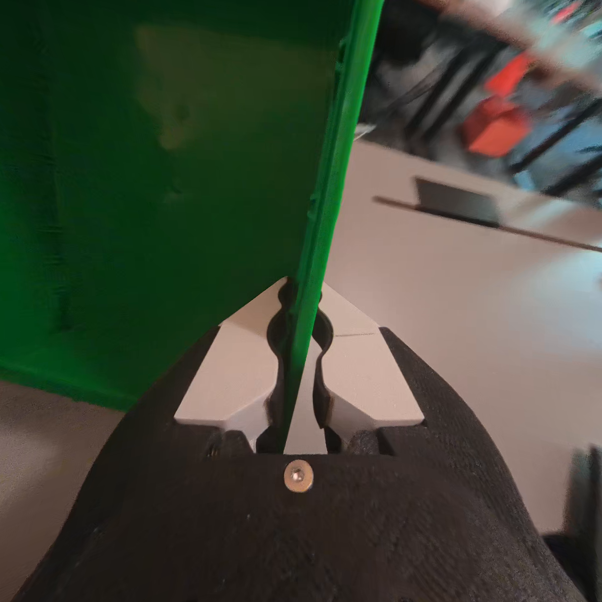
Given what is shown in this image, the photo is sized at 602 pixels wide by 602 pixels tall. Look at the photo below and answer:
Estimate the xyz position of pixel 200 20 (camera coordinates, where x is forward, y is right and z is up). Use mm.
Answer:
(136, -54, 151)

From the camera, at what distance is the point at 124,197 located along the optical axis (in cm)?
16.4

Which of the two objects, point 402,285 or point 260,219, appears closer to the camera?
point 260,219

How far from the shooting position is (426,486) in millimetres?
49

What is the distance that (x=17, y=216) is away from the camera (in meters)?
0.155

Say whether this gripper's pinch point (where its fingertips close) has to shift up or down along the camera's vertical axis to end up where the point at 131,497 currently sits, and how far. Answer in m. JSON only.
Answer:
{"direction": "down", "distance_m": 0.053}

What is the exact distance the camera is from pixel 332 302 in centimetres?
11.0

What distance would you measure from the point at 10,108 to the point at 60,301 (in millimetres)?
117

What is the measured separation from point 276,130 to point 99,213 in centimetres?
12.9

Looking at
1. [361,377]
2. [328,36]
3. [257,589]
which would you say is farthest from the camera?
[328,36]

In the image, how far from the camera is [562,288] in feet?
1.985

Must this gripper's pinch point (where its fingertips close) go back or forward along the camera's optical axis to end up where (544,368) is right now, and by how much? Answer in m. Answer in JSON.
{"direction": "forward", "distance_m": 0.336}

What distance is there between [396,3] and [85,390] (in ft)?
6.818

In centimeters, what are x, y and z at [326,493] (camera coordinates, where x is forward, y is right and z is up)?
(4.8, 0.5, -3.6)

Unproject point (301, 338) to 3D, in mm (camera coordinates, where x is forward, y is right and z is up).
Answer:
(95, 0, -14)

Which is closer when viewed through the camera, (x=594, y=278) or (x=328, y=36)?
(x=328, y=36)

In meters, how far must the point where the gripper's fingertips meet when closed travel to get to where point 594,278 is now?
0.921

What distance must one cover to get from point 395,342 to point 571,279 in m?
0.841

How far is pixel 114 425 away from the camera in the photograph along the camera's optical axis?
27.1cm

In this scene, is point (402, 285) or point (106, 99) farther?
point (402, 285)

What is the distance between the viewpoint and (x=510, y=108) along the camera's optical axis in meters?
2.201

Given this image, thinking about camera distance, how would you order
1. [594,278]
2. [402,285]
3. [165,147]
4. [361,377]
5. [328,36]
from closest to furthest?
[361,377] → [328,36] → [165,147] → [402,285] → [594,278]

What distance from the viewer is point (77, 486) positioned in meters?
0.244

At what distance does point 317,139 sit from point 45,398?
0.355 metres

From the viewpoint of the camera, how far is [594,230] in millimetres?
762

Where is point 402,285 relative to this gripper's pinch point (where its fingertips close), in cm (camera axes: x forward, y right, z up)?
(31.3, 18.8, 1.6)

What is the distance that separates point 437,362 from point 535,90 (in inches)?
203.57
